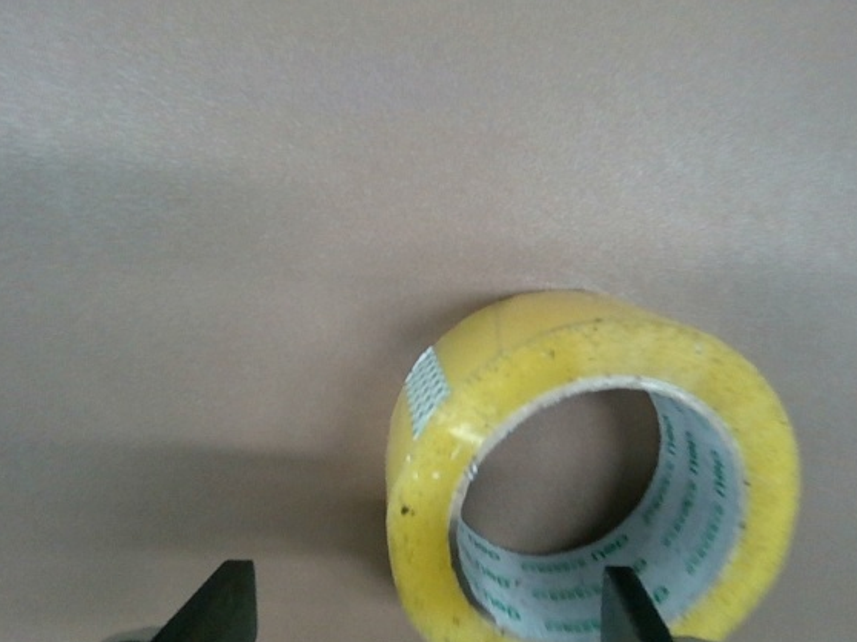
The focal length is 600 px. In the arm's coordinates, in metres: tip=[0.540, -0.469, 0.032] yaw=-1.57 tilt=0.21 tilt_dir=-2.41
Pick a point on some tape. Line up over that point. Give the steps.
Tape: pixel (572, 344)
Spot straight below the gripper: (429, 598)
Error right in the image ≈ 0.033 m
Error up in the image ≈ 0.073 m
Image right, in the arm's axes = (cos(yaw), sin(yaw)) = (cos(-1.57), sin(-1.57)) = (0.001, -1.000)
Image up, in the arm's axes = (-sin(yaw), cos(yaw)) = (1.000, 0.001)
Move = error right * image right + error up * image up = 0.033 * (0.001, -1.000) + 0.073 * (1.000, 0.001) = (0.073, -0.033) m
New position = tip + move = (0.540, -0.469) + (0.073, -0.033) = (0.613, -0.502) m
Length of the move = sqrt(0.073^2 + (-0.033)^2) = 0.080 m
Lined up before moving (within 0.02 m)? 0.080 >= 0.02, so no
